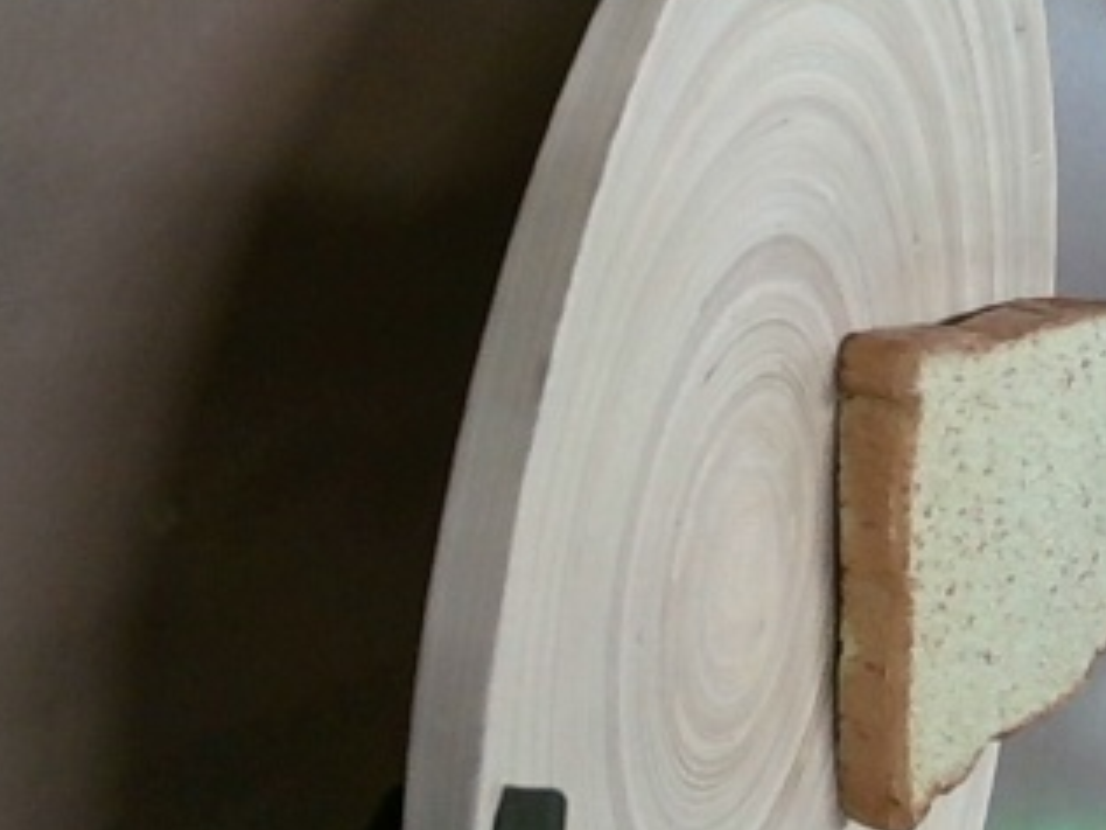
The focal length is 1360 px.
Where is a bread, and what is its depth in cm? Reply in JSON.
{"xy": [1009, 551], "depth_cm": 31.9}
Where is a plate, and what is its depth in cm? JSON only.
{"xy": [778, 271], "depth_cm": 24.6}
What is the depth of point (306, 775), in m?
0.18
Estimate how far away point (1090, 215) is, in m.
0.61
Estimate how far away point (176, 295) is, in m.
0.15
